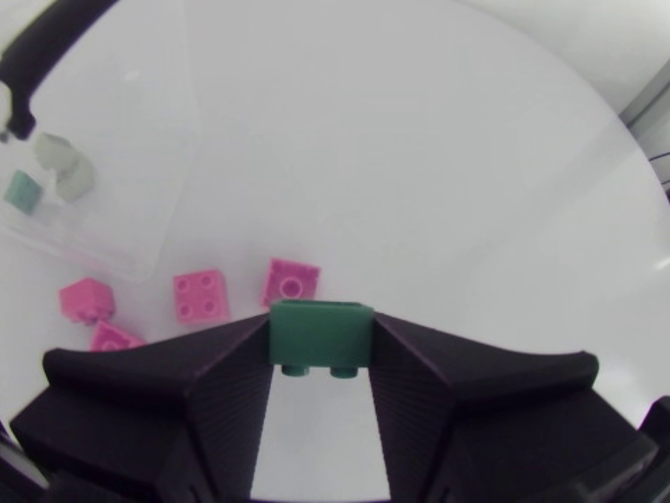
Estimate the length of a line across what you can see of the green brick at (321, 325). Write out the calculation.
Real span ≈ 1.9 cm
Endpoints: (320, 366), (322, 301)
Span in the image = sqrt((322 - 320)^2 + (366 - 301)^2) = 65 px
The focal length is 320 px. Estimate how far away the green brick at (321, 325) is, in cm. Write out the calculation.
Distance from the camera = focal length * real span / span in the image = 320 * 1.9 / 65 = 9.4 cm
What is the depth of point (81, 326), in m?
0.181
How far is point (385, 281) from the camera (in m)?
0.213
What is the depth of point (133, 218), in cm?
21.6
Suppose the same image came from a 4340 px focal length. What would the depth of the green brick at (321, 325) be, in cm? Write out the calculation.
Distance from the camera = focal length * real span / span in the image = 4340 * 1.9 / 65 = 126.9 cm
